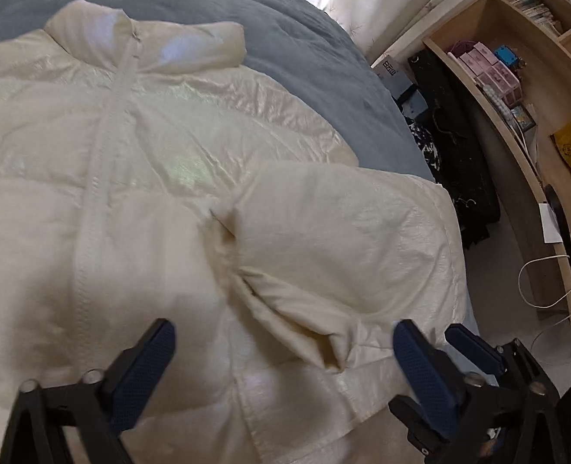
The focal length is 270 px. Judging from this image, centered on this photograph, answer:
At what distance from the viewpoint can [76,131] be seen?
14.0cm

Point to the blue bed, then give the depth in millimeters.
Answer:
(291, 40), 465 millimeters

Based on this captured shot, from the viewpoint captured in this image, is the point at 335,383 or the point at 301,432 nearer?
the point at 301,432

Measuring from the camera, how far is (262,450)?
4.64 inches

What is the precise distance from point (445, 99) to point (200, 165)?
1.015 metres

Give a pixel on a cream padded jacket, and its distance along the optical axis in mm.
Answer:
(117,178), 148 mm

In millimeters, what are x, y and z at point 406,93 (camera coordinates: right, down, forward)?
(526, -611, 974)

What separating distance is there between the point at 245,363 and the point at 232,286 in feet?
0.153

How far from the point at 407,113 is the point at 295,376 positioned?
45.37 inches

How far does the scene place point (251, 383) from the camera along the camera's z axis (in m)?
0.137

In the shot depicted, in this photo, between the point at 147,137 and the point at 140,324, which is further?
the point at 147,137

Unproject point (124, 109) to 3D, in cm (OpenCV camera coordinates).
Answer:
(-12.9, -10.2, 17.1)

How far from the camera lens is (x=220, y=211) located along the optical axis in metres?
0.182

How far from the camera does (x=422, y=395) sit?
74 mm

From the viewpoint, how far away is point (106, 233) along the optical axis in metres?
0.129

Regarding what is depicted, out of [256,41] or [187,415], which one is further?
[256,41]

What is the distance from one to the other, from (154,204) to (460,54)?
51.73 inches

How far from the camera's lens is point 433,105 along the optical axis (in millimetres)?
839

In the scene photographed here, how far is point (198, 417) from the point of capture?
0.111 m
